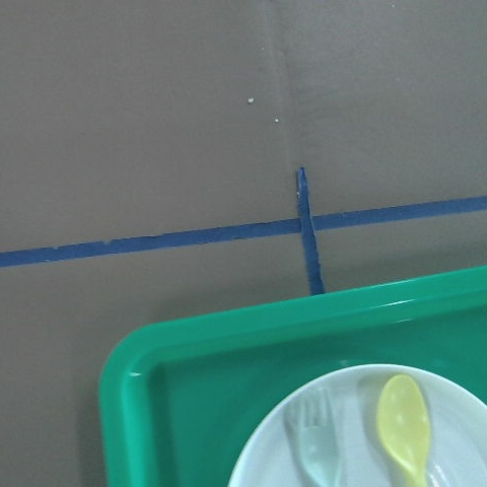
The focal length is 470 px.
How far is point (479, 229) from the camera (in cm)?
31.7
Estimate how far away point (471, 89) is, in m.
0.334
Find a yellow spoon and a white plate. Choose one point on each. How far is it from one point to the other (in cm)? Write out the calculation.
Yellow spoon: at (402, 415), depth ≈ 27.6 cm
White plate: at (468, 457), depth ≈ 28.1 cm
Offset across the image ≈ 5.1 cm
Depth offset = 28.1 − 27.6 = 0.5 cm
Total distance = √(offset across the image² + depth offset²) = √(5.1² + 0.5²) = 5.1 cm
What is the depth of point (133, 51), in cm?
32.9
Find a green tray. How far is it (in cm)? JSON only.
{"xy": [190, 385], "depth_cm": 28.9}
